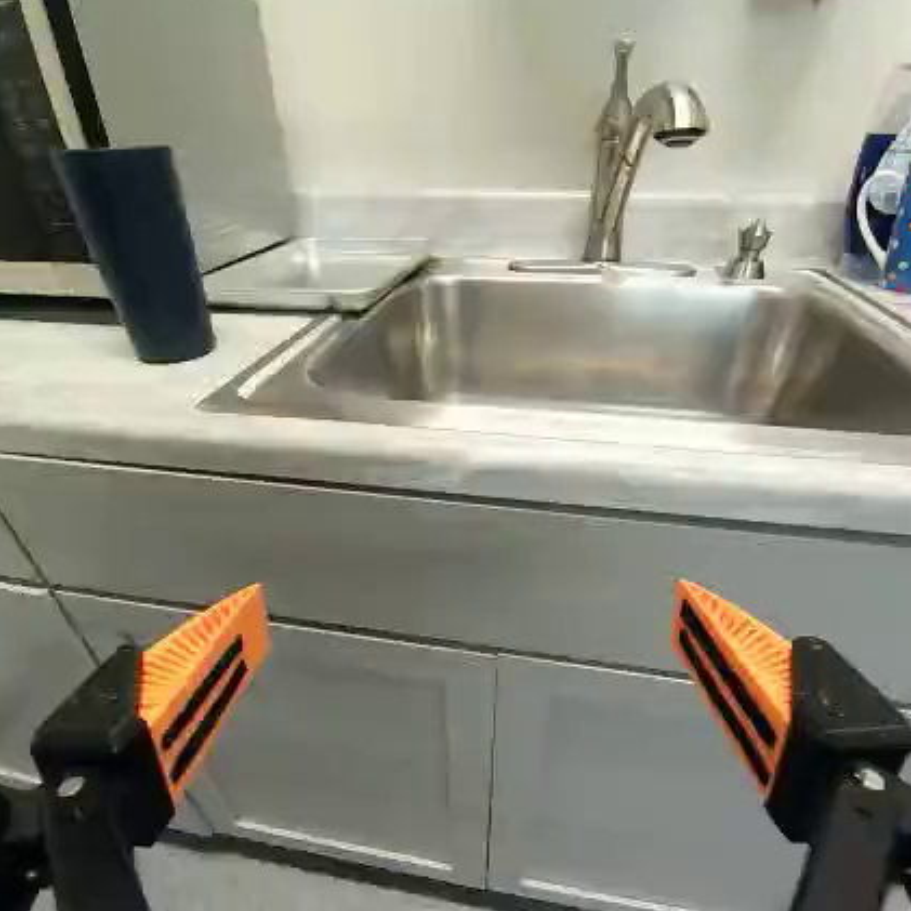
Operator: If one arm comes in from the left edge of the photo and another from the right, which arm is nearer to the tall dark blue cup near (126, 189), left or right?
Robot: Left.
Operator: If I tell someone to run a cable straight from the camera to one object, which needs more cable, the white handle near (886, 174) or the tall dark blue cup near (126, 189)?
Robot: The white handle.
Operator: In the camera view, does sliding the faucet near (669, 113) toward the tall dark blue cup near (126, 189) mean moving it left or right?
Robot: Left.
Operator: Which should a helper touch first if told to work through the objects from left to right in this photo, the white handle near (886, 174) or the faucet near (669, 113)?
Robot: The faucet.
